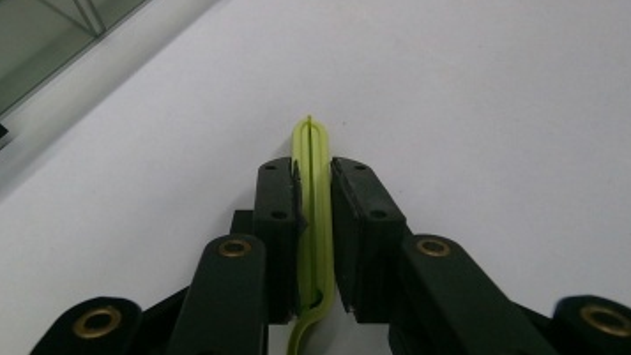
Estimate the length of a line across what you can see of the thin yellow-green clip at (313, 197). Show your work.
Real span ≈ 5.4 cm
Edges: (310, 324), (315, 123)
Span in pixels = √((315 − 310)² + (324 − 123)²) = 201 px
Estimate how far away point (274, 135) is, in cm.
12.2
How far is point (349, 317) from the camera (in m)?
0.09
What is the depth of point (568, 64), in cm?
13.5
